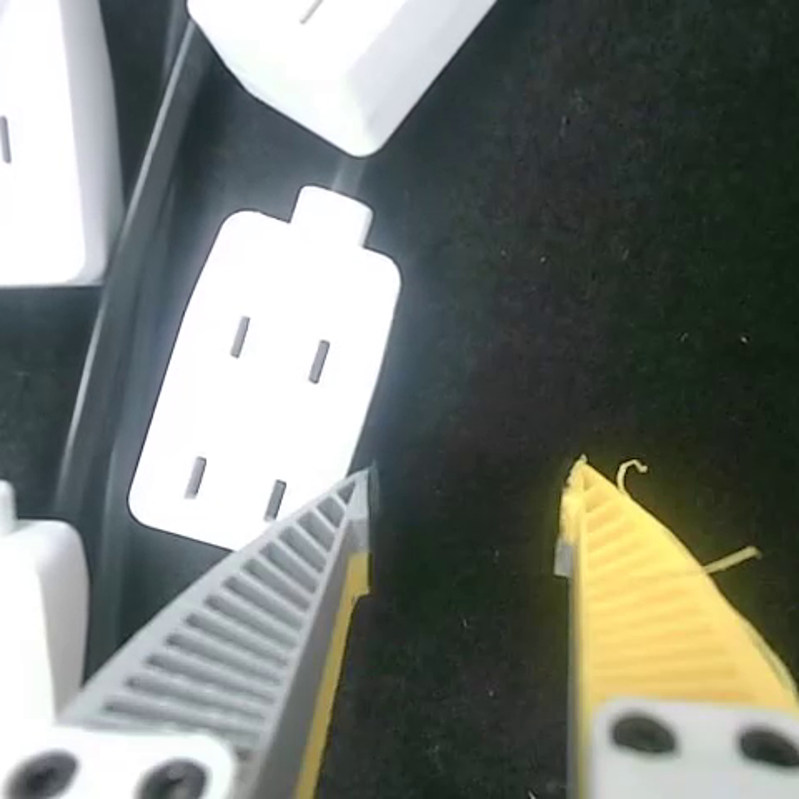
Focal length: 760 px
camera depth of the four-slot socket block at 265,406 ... 109 millimeters.
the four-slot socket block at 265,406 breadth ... 28 millimeters.
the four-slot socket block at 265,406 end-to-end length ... 55 millimeters.
